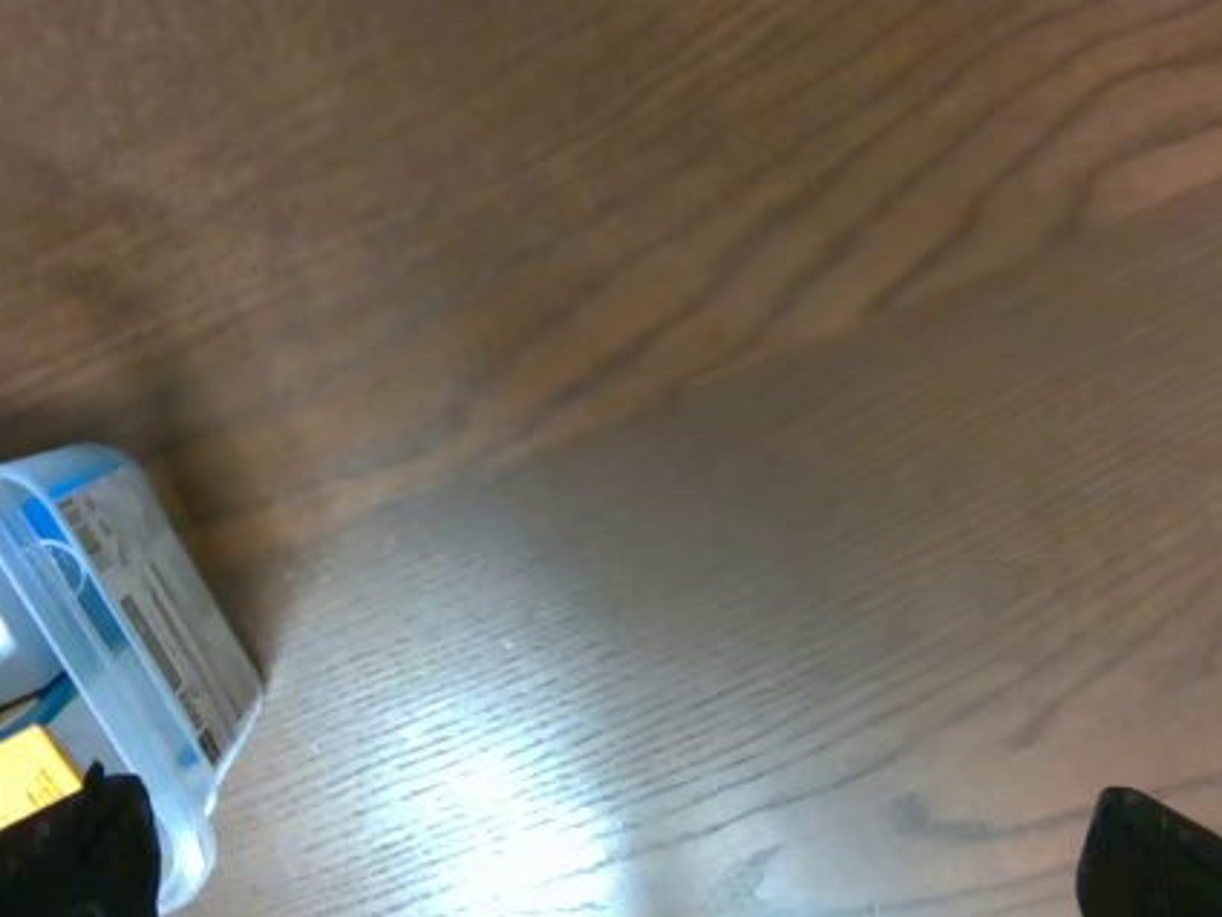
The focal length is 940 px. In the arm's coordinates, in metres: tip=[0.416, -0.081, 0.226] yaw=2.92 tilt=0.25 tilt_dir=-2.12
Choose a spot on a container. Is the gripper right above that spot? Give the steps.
Container: pixel (64, 514)
Going straight down, the gripper lands at: (565, 482)
Offset right in the picture ≈ -0.138 m
Offset up in the picture ≈ 0.003 m
Picture right, in the arm's axes = (cos(yaw), sin(yaw)) = (cos(2.92), sin(2.92)) = (-0.976, 0.220)
Picture up, in the arm's axes = (-sin(yaw), cos(yaw)) = (-0.220, -0.976)
Move = offset right × picture right + offset up × picture up = -0.138 × (-0.976, 0.220) + 0.003 × (-0.220, -0.976) = (0.134, -0.033) m
New position = tip + move = (0.416, -0.081) + (0.134, -0.033) = (0.550, -0.114) m
Length of the move = √(0.134² + (-0.033)²) = 0.138 m
Lined up (within 0.02 m)? 0.138 ≥ 0.02, so no
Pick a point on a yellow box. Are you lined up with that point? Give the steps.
Yellow box: pixel (12, 777)
Going straight down, the gripper lands at: (565, 482)
Offset right in the picture ≈ -0.149 m
Offset up in the picture ≈ -0.064 m
Picture right, in the arm's axes = (cos(yaw), sin(yaw)) = (cos(2.92), sin(2.92)) = (-0.976, 0.220)
Picture up, in the arm's axes = (-sin(yaw), cos(yaw)) = (-0.220, -0.976)
Move = offset right × picture right + offset up × picture up = -0.149 × (-0.976, 0.220) + (-0.064) × (-0.220, -0.976) = (0.160, 0.030) m
New position = tip + move = (0.416, -0.081) + (0.160, 0.030) = (0.576, -0.051) m
Length of the move = √(0.160² + 0.030²) = 0.163 m
Lined up (within 0.02 m)? 0.163 ≥ 0.02, so no
